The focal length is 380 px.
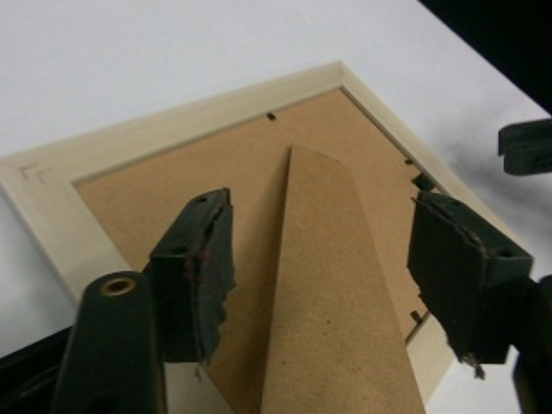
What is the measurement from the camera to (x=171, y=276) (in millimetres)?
73

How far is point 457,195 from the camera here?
26.3 cm

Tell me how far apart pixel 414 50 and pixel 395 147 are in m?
0.202

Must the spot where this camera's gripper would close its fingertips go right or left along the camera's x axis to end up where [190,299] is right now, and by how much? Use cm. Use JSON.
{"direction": "left", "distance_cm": 3.0}

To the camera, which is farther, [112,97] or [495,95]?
[495,95]

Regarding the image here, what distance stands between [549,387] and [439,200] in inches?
1.83

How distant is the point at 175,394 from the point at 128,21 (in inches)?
9.87

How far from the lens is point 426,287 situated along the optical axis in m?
0.095

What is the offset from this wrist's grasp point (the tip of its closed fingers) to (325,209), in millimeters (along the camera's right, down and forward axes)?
(12, -6, 80)

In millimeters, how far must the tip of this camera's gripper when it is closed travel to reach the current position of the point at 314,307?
45

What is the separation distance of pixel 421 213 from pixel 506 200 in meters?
0.274

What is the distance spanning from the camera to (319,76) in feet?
0.924

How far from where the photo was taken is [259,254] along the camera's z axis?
18.7 centimetres

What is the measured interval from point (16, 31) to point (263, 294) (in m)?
0.217

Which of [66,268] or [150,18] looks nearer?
[66,268]

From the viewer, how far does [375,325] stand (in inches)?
5.78

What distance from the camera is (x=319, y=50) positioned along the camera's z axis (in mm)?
341

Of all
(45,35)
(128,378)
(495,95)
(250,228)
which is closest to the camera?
(128,378)

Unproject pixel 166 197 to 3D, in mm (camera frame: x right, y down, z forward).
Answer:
(-54, -5, 187)

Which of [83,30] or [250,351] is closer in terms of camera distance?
[250,351]

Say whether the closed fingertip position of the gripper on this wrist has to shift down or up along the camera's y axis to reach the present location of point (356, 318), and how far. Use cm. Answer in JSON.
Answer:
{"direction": "down", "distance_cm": 3.6}

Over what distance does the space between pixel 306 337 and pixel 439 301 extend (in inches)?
2.28

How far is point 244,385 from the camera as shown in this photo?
0.148 metres

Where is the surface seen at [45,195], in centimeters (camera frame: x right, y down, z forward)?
(-9.9, -0.5, 16.3)

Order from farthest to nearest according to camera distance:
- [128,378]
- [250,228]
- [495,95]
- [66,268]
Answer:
1. [495,95]
2. [250,228]
3. [66,268]
4. [128,378]

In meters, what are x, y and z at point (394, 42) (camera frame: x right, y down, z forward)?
(0.130, -0.181, 0.406)

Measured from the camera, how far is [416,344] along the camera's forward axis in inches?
7.49
